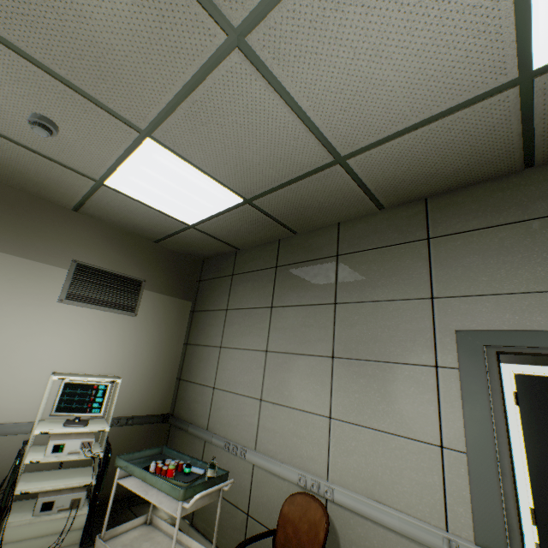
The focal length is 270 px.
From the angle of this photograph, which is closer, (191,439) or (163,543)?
(163,543)

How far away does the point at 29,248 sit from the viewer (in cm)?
295

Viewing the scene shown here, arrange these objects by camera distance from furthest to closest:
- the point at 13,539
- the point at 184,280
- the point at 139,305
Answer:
the point at 184,280
the point at 139,305
the point at 13,539

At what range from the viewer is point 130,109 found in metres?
1.77

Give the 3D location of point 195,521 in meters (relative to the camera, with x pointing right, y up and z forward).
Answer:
(-0.84, -2.64, 2.93)

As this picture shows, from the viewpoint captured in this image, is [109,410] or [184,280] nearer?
[109,410]

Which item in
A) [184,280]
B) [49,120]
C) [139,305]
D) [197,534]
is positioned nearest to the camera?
[49,120]

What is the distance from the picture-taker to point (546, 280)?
1.66m

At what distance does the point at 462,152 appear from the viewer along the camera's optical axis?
71.2 inches

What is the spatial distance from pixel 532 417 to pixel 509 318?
3.25 m

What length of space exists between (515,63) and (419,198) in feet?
3.59

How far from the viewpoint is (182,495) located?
1979 millimetres

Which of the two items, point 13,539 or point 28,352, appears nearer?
point 13,539

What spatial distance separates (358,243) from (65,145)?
2595 millimetres

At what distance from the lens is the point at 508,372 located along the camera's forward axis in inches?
156

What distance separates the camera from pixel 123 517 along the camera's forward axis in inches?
122

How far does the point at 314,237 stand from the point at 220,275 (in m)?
1.64

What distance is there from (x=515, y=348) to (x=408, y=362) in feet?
2.06

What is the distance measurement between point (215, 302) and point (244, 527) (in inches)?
95.4

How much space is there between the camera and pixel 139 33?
1334 mm

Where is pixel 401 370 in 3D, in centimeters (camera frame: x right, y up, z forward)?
(95, -72, 204)

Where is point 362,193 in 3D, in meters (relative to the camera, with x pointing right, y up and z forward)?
(0.76, 0.68, 2.34)

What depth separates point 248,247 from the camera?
373cm
